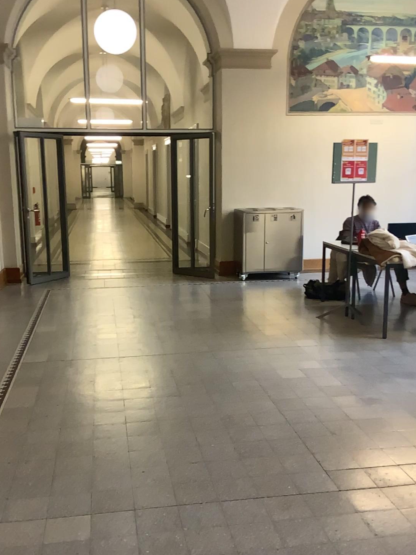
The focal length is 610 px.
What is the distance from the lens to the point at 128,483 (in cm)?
304

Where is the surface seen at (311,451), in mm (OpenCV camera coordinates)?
(572, 963, 3374)

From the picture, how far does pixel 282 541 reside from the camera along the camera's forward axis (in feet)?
8.42

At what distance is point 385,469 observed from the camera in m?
3.17

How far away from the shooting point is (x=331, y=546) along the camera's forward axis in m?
2.53

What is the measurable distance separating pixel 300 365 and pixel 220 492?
2000 millimetres

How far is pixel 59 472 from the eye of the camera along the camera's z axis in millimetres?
3138

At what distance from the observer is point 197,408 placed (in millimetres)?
3995

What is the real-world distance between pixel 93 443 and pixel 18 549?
101cm

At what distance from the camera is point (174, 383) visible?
4464 mm

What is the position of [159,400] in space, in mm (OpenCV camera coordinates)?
(-330, 837, 4141)

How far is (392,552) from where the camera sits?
8.16 ft

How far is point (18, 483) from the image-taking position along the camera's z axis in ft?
9.90

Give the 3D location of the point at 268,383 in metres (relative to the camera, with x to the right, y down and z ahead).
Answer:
(0.44, 0.77, 4.45)
